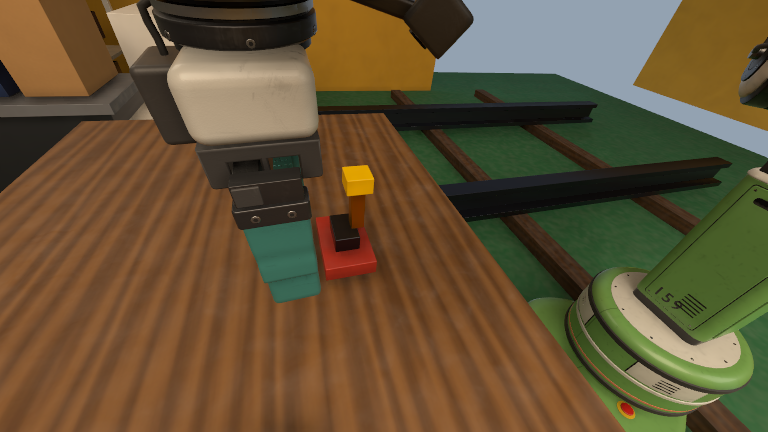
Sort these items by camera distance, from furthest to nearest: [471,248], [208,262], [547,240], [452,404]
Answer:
1. [547,240]
2. [471,248]
3. [208,262]
4. [452,404]

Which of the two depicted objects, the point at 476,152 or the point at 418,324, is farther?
the point at 476,152

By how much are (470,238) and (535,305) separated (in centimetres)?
71.8

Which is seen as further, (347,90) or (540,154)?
(347,90)

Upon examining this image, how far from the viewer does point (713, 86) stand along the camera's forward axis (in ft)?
14.405

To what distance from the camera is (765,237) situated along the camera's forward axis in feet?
2.072

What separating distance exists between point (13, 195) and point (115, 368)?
53.9cm

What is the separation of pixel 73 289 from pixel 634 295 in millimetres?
1333

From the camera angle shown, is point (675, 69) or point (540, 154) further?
point (675, 69)

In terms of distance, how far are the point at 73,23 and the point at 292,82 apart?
4.982 ft

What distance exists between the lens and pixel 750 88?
0.366m

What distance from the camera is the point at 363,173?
47.4 cm

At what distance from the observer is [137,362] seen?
1.274 feet

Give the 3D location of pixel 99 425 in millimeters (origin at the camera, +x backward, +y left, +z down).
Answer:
(-334, 321, 236)

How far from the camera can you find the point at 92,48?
3.653 ft

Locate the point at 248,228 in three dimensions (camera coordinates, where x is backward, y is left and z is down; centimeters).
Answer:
(-12.9, 5.9, 0.5)

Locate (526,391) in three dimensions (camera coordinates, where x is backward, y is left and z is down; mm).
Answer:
(-401, -193, 237)

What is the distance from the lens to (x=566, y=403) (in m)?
0.394

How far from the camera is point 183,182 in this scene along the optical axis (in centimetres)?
69.8

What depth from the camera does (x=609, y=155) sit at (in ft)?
9.567

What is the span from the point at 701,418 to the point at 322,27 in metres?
3.994

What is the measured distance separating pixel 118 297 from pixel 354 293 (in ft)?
1.188

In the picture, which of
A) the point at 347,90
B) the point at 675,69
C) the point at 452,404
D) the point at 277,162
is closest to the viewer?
the point at 277,162
